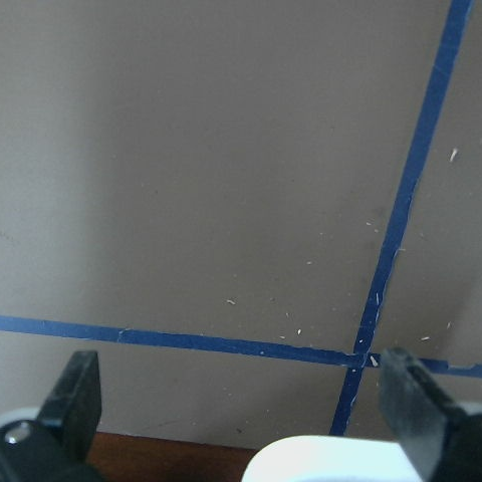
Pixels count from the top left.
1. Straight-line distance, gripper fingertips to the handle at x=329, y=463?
43 mm.
